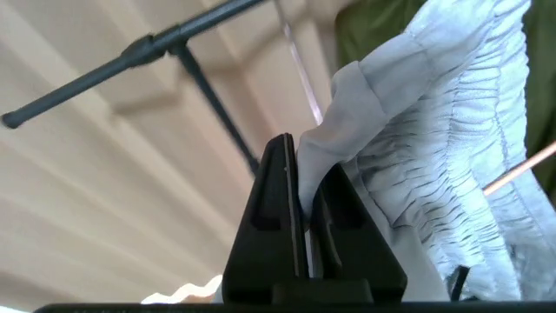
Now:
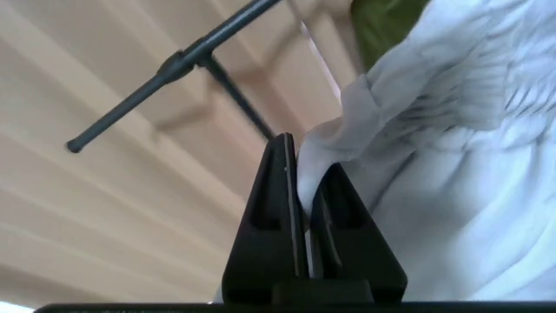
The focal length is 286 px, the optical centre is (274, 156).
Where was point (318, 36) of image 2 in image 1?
[300, 41]
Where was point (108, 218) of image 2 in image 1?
[48, 201]
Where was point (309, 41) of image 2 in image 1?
[291, 44]
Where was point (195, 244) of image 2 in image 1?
[145, 237]
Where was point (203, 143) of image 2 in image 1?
[166, 133]
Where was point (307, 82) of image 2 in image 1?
[283, 85]
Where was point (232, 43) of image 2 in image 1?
[210, 35]
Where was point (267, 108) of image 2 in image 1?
[238, 106]
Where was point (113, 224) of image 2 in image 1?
[53, 208]
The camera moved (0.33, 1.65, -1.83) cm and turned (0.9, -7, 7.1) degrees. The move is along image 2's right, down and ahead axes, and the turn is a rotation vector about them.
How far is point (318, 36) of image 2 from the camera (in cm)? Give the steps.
Same point in image 1: (300, 41)
Lens distortion: small
With the camera's turn undone = (300, 41) rotated by (-0.9, 7, -7.1) degrees = (321, 40)
Shift in y = 40 − 36 = 4 px, too small to triangulate
Estimated depth ≈ 60.1 cm
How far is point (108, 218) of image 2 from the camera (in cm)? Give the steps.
Same point in image 1: (48, 201)
Lens distortion: small
With the camera's turn undone = (48, 201) rotated by (-0.9, 7, -7.1) degrees = (106, 225)
Shift in y = 225 − 218 = 7 px, too small to triangulate
Estimated depth ≈ 89.9 cm
